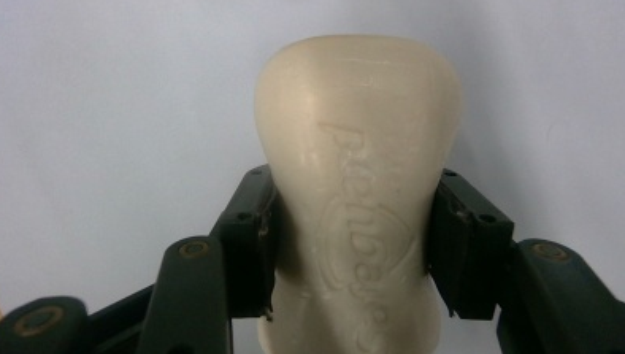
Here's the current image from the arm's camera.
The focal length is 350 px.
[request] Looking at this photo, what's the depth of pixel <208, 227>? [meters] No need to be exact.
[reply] 0.16
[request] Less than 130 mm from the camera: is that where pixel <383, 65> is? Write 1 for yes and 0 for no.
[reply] 1
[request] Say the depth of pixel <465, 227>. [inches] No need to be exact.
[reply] 3
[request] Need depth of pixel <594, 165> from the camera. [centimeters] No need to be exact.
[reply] 16
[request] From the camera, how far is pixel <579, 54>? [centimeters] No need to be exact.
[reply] 16
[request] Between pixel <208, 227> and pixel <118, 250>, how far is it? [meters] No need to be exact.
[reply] 0.04
